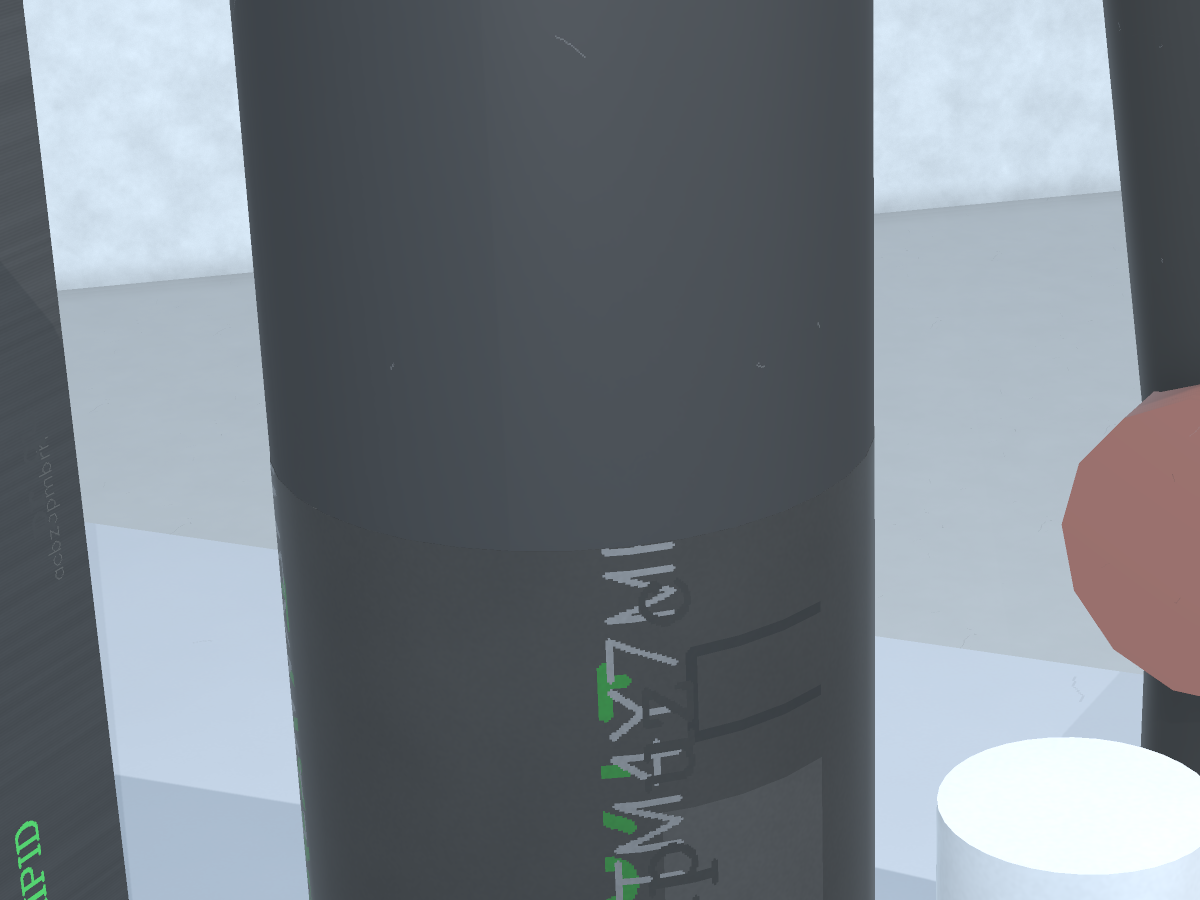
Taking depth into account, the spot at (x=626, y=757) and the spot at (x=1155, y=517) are 13.6 cm apart.
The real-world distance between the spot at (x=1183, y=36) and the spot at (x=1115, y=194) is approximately 351.0 cm.
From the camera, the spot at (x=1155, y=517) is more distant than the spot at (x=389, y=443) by 10.6 cm.
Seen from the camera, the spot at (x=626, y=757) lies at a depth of 36.7 cm.
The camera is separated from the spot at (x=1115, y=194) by 388.0 cm.
